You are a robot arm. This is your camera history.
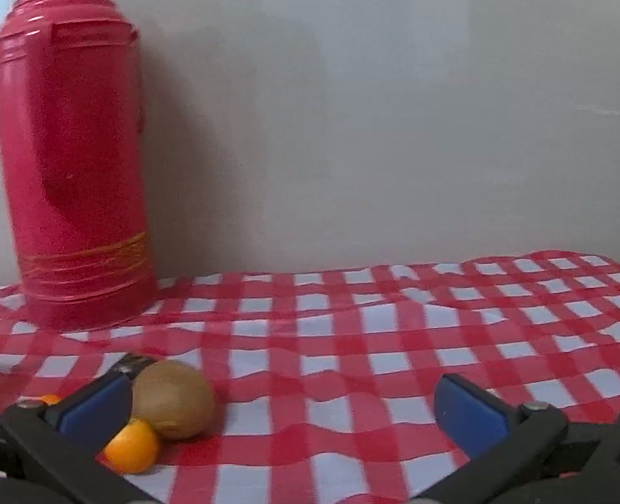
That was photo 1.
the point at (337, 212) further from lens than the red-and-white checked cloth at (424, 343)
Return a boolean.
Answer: True
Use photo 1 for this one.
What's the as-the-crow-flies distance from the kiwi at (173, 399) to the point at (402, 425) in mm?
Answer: 144 millimetres.
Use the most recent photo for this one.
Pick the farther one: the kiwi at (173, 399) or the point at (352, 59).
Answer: The point at (352, 59).
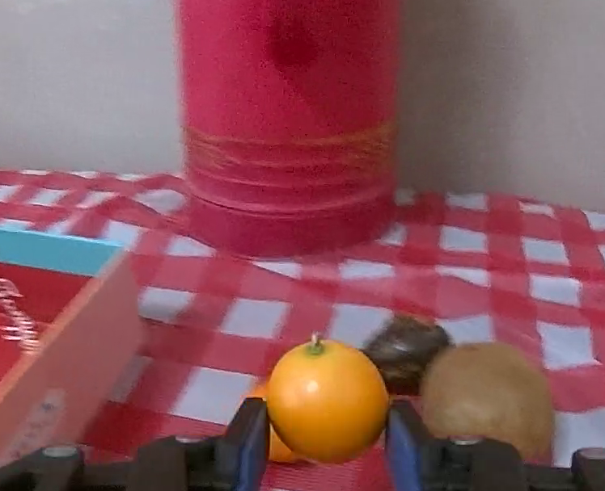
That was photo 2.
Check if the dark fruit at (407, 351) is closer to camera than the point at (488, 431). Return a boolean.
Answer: False
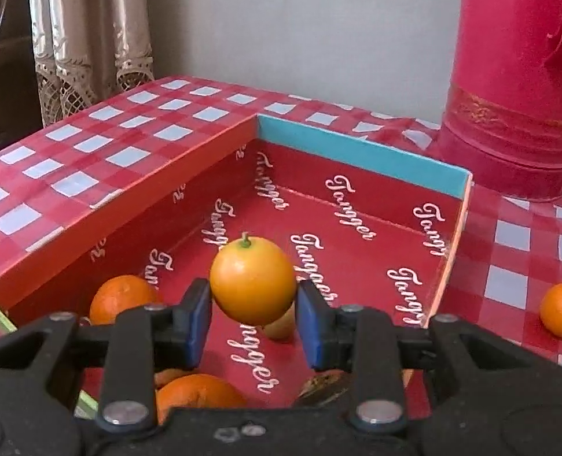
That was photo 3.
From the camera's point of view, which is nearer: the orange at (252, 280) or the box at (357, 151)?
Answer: The orange.
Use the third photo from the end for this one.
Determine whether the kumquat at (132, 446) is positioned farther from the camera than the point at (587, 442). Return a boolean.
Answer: True
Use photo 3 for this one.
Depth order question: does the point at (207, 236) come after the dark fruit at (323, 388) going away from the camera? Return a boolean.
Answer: True
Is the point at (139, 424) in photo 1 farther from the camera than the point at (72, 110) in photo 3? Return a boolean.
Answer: False
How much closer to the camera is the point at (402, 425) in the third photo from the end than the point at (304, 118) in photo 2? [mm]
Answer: 54 millimetres.
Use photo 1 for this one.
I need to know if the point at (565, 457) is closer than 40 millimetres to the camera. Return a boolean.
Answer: False
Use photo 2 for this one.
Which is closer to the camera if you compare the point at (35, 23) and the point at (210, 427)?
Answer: The point at (210, 427).
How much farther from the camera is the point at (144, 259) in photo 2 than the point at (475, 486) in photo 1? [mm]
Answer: 313 millimetres.
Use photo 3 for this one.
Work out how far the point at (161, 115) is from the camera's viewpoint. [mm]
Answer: 469 millimetres.
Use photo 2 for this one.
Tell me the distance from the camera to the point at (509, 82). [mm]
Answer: 440 millimetres.
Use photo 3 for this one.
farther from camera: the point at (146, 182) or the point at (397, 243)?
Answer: The point at (397, 243).
